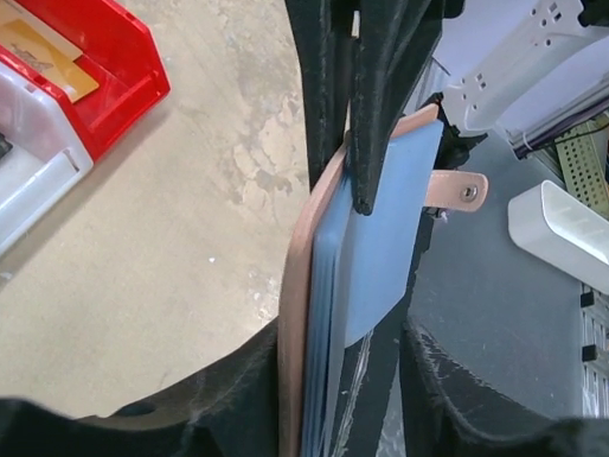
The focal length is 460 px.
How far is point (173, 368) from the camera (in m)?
0.409
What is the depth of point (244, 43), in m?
0.597
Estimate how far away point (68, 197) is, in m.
0.403
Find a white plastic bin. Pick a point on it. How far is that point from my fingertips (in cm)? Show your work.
Where the fingertips would meet: at (348, 326), depth ≈ 14.8 cm
White plastic bin: at (49, 158), depth ≈ 38.8 cm
Forward = object depth - fingertip depth = 38.8 - 14.8 = 24.0 cm
Right of the fingertips ≈ -26.9 cm
Down from the fingertips ≈ -10.1 cm
Straight-line distance = sqrt(forward^2 + right^2 + down^2) = sqrt(24.0^2 + (-26.9)^2 + (-10.1)^2) = 37.4 cm
